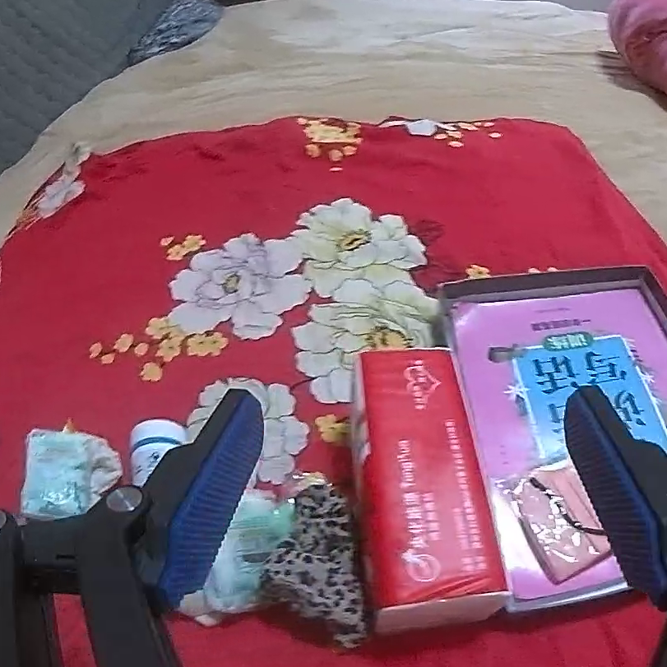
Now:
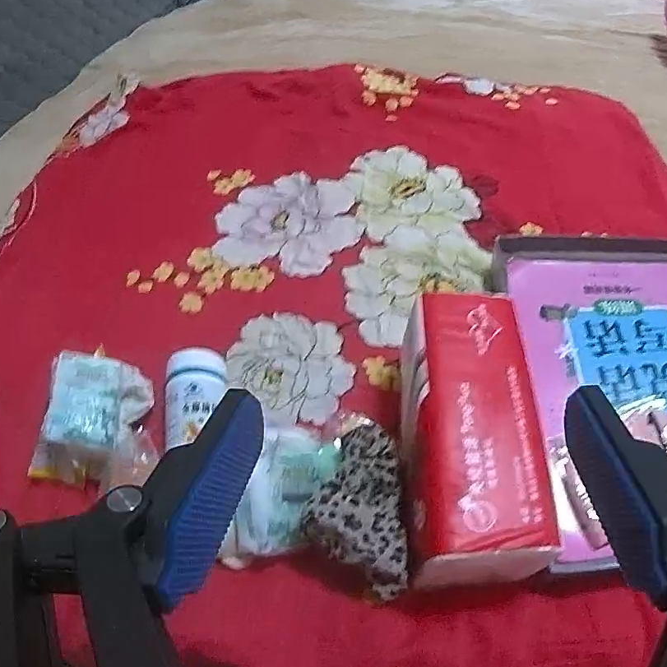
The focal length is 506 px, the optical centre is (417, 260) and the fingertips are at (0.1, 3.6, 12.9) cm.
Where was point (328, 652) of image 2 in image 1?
out of view
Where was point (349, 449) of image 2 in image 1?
[301, 509]
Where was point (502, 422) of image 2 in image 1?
[442, 474]
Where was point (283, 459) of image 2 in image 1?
[240, 522]
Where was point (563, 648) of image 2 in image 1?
out of view
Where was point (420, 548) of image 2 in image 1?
[374, 599]
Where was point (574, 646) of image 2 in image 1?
out of view
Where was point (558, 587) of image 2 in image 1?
[520, 624]
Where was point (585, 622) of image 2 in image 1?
[550, 655]
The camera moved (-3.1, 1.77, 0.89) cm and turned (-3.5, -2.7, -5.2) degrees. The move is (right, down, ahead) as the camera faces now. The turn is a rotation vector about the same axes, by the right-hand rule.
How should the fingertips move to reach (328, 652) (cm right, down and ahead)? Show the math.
Match in image 1: out of view, so can't triangulate
Estimated depth ≈ 21.6 cm
Right of the camera ≈ -4.9 cm
Down from the camera ≈ 21.8 cm
From the fingertips = (right, down, depth) - fingertips = (-4.9, 21.8, 21.6) - (0.1, 3.6, 12.9) = (-5.0, 18.2, 8.7) cm
Between the fingers? no
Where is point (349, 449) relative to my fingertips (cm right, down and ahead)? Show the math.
Match in image 1: (301, 509)
Lens distortion: too large to triangulate
Estimated depth ≈ 27.7 cm
Right of the camera ≈ -3.9 cm
Down from the camera ≈ 10.9 cm
From the fingertips = (right, down, depth) - fingertips = (-3.9, 10.9, 27.7) - (0.1, 3.6, 12.9) = (-4.0, 7.3, 14.8) cm
Between the fingers? no
